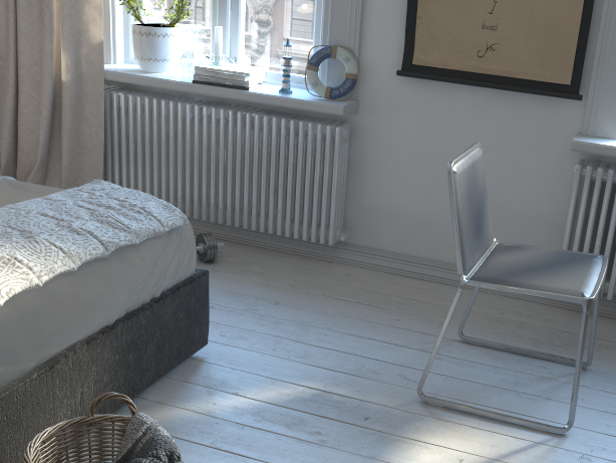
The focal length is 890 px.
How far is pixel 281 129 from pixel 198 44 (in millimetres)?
689

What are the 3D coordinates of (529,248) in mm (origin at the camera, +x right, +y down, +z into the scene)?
(782, 59, 3099)

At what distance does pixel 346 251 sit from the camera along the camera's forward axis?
4.17 meters

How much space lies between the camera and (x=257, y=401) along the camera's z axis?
2873mm

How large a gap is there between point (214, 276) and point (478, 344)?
1.21m

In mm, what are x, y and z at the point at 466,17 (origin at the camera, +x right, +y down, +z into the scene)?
(647, -871, 3663)

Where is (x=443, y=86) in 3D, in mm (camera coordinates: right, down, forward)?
(580, -614, 3809)

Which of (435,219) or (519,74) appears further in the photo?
(435,219)

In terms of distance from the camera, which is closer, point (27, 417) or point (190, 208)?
point (27, 417)

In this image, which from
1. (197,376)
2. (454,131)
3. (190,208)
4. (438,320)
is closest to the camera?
(197,376)

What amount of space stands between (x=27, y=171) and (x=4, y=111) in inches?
11.4

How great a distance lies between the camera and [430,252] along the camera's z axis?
4030 millimetres

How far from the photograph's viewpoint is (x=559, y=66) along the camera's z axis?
355 cm

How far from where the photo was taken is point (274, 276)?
3.95 m

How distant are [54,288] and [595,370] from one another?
1955mm

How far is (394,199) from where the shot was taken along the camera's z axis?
403 centimetres

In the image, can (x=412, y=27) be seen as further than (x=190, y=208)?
No

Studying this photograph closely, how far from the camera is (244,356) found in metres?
3.18

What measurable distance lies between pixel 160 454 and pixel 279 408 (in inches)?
34.6

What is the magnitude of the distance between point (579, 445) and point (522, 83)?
1.59 meters

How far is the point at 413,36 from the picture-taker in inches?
149

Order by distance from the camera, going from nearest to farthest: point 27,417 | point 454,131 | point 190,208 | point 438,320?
point 27,417 < point 438,320 < point 454,131 < point 190,208

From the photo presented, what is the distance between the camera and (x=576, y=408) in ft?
9.57
